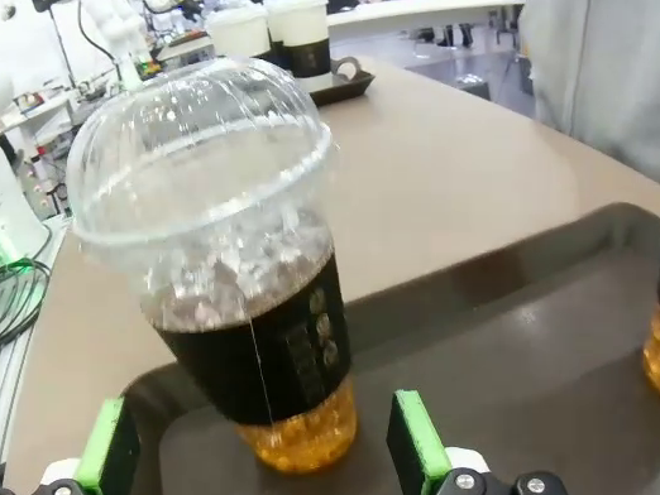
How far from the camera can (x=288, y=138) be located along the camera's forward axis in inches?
5.24

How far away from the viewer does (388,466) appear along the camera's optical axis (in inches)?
7.92

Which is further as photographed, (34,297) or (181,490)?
(34,297)

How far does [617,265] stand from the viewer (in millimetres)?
281

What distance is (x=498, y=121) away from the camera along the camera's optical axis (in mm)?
536

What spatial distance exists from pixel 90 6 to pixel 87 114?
1.925 ft

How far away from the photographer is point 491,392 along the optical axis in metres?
0.23

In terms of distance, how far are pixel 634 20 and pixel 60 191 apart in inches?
117.02

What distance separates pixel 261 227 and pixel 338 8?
223.5 centimetres

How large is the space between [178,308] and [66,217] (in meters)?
0.94

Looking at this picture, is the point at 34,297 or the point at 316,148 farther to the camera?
the point at 34,297

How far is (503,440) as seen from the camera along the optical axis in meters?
0.20

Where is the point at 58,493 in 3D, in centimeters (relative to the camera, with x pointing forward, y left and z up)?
(7.1, 5.4, -4.9)

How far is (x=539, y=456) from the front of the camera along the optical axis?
0.613 ft

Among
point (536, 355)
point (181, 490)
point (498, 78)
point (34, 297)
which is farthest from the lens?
point (498, 78)

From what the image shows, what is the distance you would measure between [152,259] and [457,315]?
0.680 feet

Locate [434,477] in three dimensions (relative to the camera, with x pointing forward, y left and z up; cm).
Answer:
(9.0, -2.4, -5.1)

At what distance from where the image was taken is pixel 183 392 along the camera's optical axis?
9.68 inches

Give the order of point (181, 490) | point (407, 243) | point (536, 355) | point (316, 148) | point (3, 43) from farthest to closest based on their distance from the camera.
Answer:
point (3, 43), point (407, 243), point (536, 355), point (181, 490), point (316, 148)

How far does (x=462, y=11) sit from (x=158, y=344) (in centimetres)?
216.4

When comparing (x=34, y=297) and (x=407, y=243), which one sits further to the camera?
(x=34, y=297)

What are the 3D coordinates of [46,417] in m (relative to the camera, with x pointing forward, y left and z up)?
(0.260, 0.197, -0.117)

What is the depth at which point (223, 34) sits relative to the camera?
66.3 centimetres
